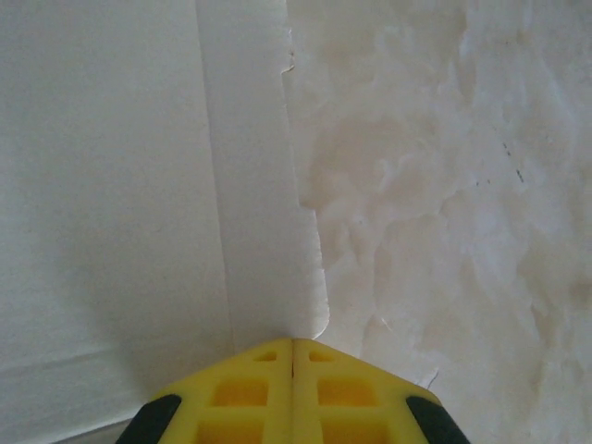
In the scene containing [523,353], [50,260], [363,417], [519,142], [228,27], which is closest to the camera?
[363,417]

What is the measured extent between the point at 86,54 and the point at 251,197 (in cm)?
5.5

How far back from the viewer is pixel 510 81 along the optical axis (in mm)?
182

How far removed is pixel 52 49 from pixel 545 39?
0.811 ft

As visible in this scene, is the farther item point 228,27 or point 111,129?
point 228,27

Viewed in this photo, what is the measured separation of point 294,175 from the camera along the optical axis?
4.41 inches

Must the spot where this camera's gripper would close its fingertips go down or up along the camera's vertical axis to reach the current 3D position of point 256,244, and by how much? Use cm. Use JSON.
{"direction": "up", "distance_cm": 2.9}

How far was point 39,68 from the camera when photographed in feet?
0.28

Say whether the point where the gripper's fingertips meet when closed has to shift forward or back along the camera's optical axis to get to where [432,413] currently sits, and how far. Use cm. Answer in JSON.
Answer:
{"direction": "back", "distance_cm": 3.5}

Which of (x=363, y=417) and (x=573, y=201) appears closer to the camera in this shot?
(x=363, y=417)

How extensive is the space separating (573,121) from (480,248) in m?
0.12

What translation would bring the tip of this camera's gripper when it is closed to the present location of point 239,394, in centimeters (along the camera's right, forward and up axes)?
(-1.1, -2.1, 0.0)

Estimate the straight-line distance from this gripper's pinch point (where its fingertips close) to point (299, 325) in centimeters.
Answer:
1.2

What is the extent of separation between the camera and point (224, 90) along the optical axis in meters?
0.11

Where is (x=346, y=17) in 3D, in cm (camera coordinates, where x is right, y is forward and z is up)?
(2.1, 13.6, 7.8)

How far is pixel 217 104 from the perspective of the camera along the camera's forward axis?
4.11 inches

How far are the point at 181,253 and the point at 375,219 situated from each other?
0.214ft

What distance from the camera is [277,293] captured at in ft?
0.34

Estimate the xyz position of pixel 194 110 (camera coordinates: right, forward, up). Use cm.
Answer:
(-2.6, 10.1, 3.2)

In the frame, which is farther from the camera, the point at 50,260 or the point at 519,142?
the point at 519,142

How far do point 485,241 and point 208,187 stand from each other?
0.378 feet

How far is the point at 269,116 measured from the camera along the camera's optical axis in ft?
0.37

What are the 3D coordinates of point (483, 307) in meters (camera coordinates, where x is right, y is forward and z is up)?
(0.075, 0.140, -0.032)

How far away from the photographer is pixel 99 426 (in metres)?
0.08

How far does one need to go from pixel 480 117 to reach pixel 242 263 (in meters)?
0.13

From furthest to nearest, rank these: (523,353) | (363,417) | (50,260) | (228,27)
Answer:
(523,353) > (228,27) > (50,260) > (363,417)

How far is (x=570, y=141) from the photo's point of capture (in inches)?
7.85
